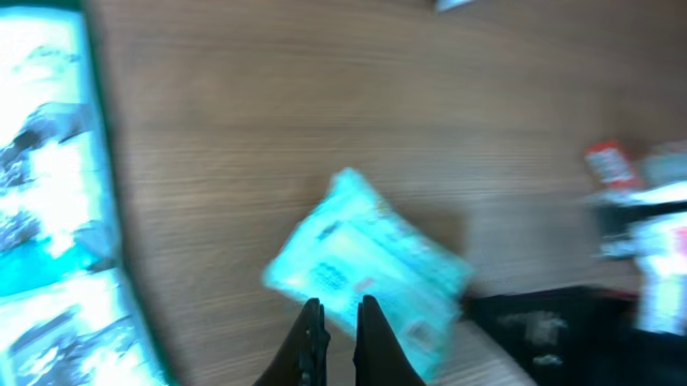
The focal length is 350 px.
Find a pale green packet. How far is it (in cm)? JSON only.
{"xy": [356, 253], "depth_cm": 21.4}
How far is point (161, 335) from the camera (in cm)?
18.5
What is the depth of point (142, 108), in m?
0.195
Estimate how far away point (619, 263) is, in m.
0.351
